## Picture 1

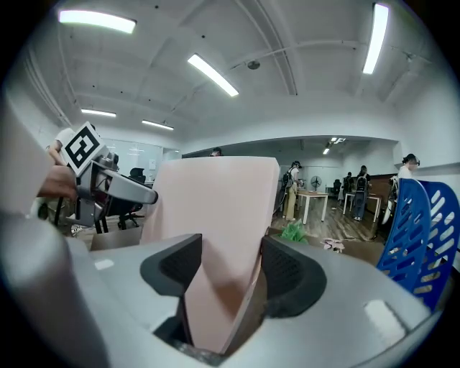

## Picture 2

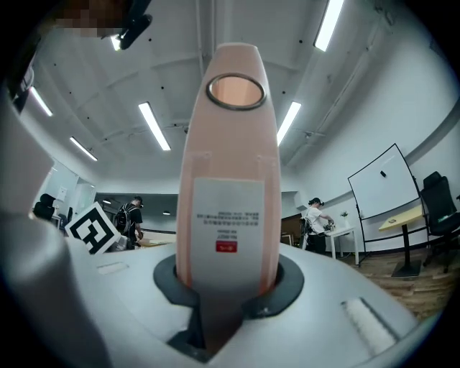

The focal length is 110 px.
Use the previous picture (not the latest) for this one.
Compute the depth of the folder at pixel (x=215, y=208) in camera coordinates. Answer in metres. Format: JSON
{"result_m": 0.11}
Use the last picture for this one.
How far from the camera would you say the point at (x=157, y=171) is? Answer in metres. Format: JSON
{"result_m": 3.22}
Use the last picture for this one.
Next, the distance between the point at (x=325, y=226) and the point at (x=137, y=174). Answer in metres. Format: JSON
{"result_m": 5.65}
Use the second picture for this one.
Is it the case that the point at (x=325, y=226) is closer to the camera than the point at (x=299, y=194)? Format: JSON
{"result": true}
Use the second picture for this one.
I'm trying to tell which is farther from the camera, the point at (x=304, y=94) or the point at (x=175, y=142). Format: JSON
{"result": "point at (x=175, y=142)"}
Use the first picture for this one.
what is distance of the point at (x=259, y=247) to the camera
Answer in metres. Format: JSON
{"result_m": 0.09}
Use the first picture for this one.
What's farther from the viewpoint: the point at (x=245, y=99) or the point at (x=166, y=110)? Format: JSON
{"result": "point at (x=166, y=110)"}
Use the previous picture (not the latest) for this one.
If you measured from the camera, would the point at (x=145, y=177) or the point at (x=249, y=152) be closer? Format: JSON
{"result": "point at (x=145, y=177)"}
